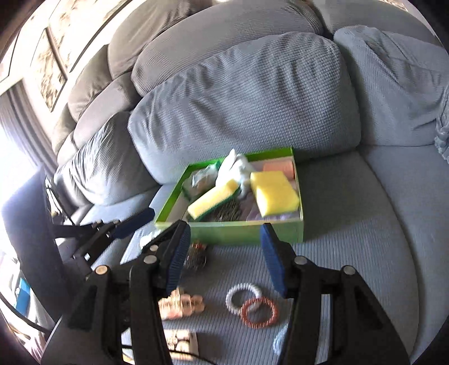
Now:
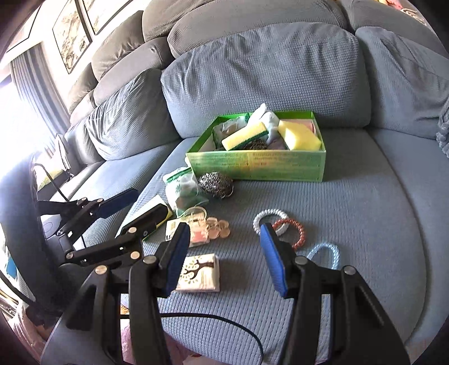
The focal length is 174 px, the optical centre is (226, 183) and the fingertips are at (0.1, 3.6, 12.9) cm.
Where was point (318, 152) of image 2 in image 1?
[293, 220]
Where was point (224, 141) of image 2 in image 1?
[190, 207]
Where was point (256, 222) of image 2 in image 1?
[228, 298]
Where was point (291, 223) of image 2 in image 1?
[263, 302]
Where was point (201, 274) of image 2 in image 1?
[180, 348]
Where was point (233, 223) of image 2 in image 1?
[207, 297]
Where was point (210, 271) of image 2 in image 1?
[187, 346]
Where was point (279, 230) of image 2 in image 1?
[251, 308]
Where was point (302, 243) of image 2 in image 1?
[274, 322]
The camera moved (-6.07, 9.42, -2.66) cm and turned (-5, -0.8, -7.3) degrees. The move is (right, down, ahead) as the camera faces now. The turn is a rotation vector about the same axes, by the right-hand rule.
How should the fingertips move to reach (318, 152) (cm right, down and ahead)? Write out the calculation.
Match in image 1: (293, 220)
Lens distortion: too large to triangulate
Depth ≈ 25.3 cm
Right of the camera ≈ 15.2 cm
Down from the camera ≈ -5.1 cm
From the fingertips = (right, down, depth) − fingertips = (15.2, -5.1, 25.3) − (0.1, 3.6, 12.9) = (15.1, -8.7, 12.4) cm
Between the fingers? no
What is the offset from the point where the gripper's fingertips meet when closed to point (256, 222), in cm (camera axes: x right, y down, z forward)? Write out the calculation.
Match in image 1: (228, 298)
Lens distortion: too large to triangulate
Depth ≈ 26.4 cm
Right of the camera ≈ 4.7 cm
Down from the camera ≈ 6.0 cm
From the fingertips = (right, down, depth) − fingertips = (4.7, 6.0, 26.4) − (0.1, 3.6, 12.9) = (4.6, 2.4, 13.5) cm
Between the fingers? no
